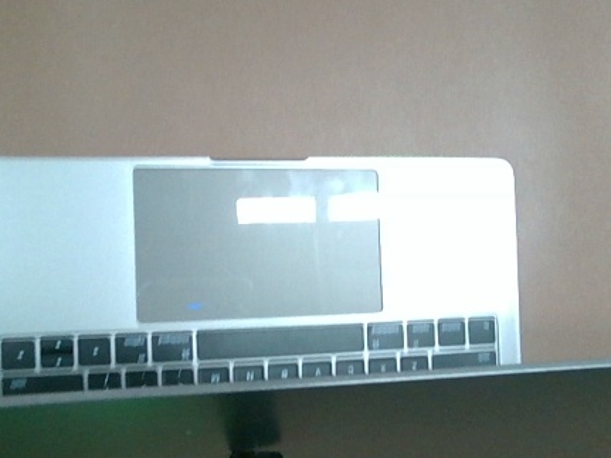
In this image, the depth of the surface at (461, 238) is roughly 33cm.
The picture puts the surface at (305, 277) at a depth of 31cm.
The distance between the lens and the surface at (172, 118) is 31cm.
